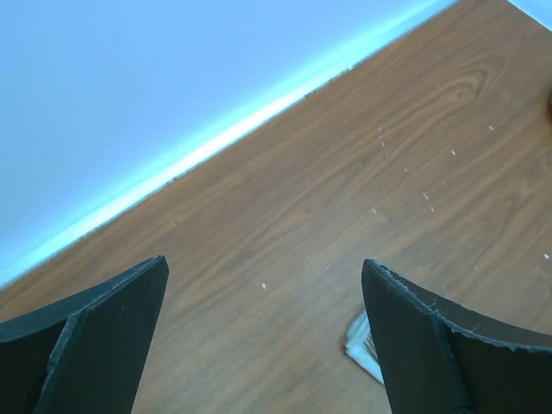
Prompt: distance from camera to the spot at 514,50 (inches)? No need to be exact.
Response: 24 inches

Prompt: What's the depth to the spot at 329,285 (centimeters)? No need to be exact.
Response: 45 centimeters

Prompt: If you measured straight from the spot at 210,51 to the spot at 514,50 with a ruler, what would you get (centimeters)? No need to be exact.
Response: 56 centimeters

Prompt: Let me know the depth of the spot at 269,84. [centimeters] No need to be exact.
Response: 53 centimeters

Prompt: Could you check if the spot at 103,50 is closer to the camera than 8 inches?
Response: no

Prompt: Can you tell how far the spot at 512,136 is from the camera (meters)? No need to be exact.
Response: 0.54 meters

